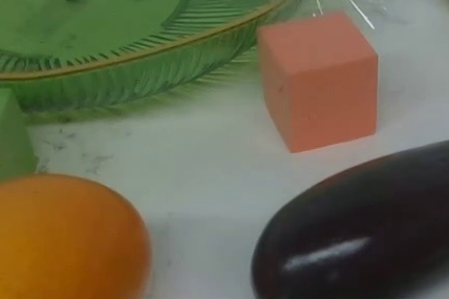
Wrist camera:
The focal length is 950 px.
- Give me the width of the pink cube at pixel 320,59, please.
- 4.3 cm
